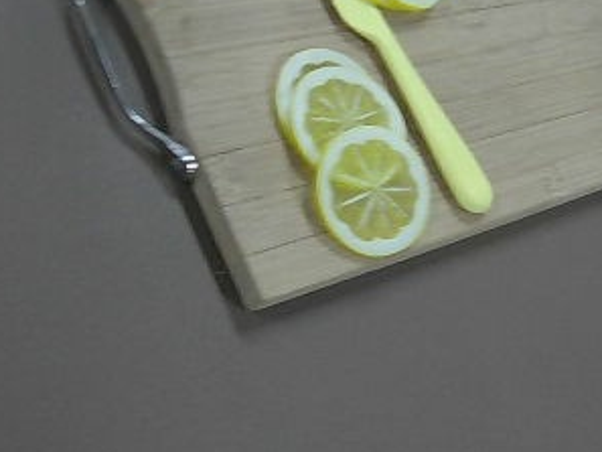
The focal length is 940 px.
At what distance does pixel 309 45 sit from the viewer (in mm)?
417

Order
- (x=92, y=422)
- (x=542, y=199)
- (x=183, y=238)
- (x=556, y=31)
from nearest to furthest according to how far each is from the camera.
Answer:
(x=92, y=422) → (x=183, y=238) → (x=542, y=199) → (x=556, y=31)

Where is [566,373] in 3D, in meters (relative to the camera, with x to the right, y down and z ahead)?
(0.127, 0.071, 0.443)

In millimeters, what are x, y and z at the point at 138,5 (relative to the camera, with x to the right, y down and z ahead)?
(-64, -88, 387)

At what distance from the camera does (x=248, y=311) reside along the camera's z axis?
0.38 meters

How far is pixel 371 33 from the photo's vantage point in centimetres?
42.7

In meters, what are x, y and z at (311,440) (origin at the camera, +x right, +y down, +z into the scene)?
(0.004, 0.086, 0.376)

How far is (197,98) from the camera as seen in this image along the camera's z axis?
15.22 inches

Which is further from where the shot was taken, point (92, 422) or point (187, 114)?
point (187, 114)

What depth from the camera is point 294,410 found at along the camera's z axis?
1.235 ft

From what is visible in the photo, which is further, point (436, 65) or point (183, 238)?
point (436, 65)

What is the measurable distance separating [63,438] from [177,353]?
0.05 meters

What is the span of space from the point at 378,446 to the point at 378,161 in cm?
12.2

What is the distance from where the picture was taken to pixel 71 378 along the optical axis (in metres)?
0.34

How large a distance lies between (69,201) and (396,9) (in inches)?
6.94

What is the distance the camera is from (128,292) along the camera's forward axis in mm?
360

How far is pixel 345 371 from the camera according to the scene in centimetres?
39.2

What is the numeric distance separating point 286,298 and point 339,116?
0.08 meters

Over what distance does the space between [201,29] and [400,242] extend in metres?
0.12

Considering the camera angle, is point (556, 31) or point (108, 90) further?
point (556, 31)

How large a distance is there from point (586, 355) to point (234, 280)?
7.33 inches

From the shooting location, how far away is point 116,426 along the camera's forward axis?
0.34 metres

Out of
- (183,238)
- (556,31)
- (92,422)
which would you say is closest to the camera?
(92,422)
